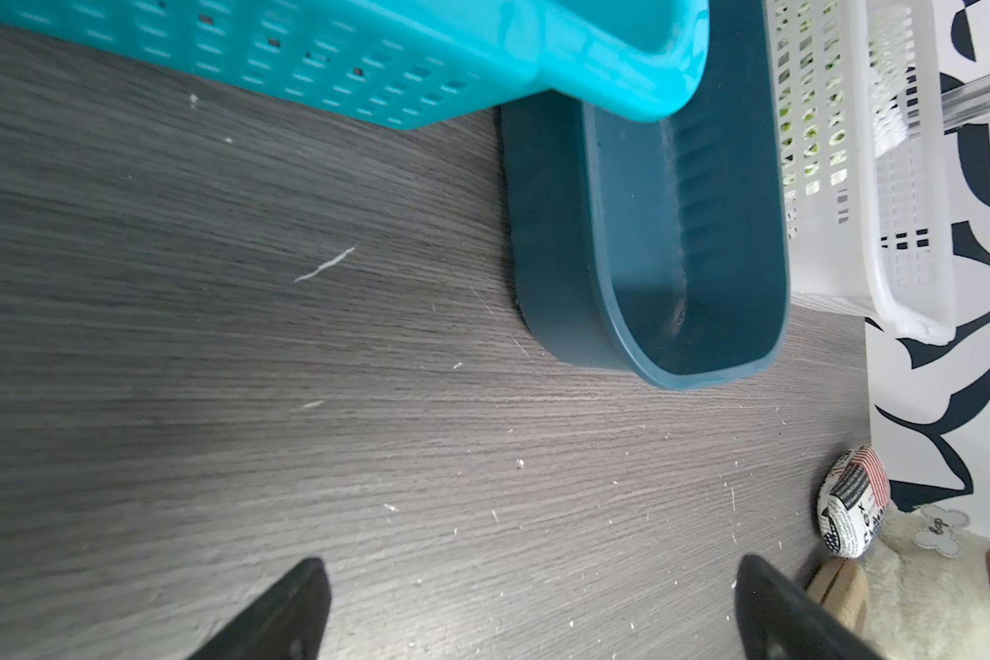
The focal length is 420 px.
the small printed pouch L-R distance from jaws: 312 mm to the right
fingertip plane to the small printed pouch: 226 mm
